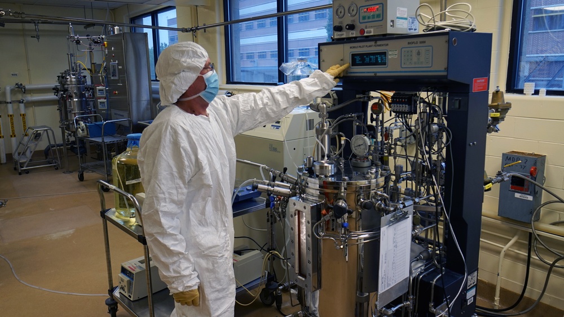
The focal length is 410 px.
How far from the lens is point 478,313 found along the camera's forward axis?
7.68ft

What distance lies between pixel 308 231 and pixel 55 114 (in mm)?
7099

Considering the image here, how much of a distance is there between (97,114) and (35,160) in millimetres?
1497

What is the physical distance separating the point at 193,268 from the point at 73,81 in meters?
5.38

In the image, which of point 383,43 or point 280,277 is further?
point 280,277

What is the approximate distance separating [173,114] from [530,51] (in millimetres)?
2117

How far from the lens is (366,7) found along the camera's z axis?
5.44ft

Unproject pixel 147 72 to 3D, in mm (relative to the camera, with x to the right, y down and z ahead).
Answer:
(-1861, -1194, 5727)

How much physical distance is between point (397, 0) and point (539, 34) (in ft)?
4.22

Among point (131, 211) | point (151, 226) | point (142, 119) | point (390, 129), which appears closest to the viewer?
point (151, 226)

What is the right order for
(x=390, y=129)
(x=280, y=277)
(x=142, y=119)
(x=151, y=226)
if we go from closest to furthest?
(x=151, y=226), (x=390, y=129), (x=280, y=277), (x=142, y=119)

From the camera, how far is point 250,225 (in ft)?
9.19

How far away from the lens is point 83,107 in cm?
616

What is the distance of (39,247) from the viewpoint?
3.43 meters

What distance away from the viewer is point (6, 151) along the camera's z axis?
22.4 feet

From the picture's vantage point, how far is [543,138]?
2281mm

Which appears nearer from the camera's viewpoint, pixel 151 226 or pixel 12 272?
pixel 151 226

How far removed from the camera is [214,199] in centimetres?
160

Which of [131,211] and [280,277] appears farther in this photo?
[280,277]

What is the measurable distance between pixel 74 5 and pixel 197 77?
22.0 feet

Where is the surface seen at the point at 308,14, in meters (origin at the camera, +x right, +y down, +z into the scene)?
(0.26, -1.41, 4.06)

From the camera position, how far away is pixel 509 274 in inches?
99.7

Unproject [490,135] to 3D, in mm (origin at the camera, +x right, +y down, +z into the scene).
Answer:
(1256, -139, 2494)
